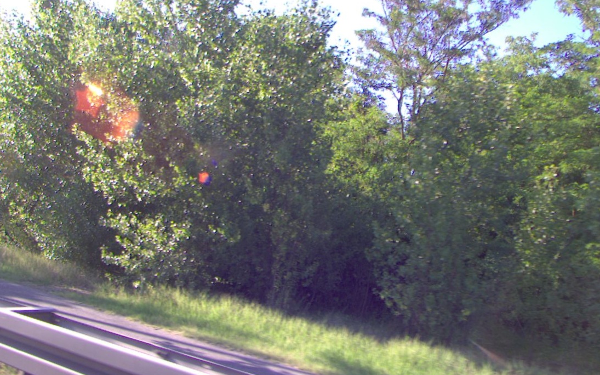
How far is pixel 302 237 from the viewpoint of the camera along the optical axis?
1078 cm

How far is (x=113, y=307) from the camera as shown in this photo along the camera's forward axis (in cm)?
836

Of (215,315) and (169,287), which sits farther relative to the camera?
(169,287)

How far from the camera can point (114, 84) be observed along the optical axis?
10914 mm

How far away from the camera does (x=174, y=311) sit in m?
8.59

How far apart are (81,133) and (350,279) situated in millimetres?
7587

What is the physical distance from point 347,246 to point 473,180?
12.8ft

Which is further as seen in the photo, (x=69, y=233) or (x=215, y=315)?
(x=69, y=233)

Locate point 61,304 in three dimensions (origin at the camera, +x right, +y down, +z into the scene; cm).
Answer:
(-377, 176, 829)

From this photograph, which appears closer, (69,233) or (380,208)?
(69,233)

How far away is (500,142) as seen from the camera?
8.94 metres

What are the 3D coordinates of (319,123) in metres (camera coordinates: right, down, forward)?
(0.37, -1.18, 10.70)

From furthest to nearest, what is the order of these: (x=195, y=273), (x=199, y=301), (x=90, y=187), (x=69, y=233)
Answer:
(x=90, y=187), (x=69, y=233), (x=195, y=273), (x=199, y=301)

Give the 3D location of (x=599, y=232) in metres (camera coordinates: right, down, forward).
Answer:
(4.25, 0.63, 7.78)

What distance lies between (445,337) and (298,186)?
4156 mm

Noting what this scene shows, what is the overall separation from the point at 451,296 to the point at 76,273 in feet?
25.9

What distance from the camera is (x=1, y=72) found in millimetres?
14846

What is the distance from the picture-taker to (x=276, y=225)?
10121 millimetres

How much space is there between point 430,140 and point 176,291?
5.07m

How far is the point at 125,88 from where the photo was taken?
10.9m

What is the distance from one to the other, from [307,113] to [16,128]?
8075mm

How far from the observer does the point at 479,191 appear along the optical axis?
29.8 ft

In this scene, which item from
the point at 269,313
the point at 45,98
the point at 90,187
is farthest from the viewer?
the point at 45,98
